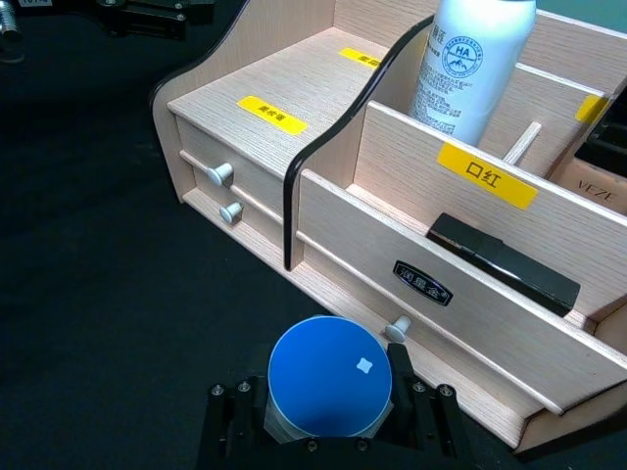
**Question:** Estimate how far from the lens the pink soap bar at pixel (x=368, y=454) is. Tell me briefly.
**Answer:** I don't see a pink soap bar.

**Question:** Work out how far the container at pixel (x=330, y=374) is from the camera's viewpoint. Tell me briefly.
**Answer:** 0.164 m or so.

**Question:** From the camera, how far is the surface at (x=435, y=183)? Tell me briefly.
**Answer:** Looks like 0.212 m.

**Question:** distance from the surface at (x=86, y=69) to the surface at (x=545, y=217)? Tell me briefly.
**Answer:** Best guess: 0.466 m.

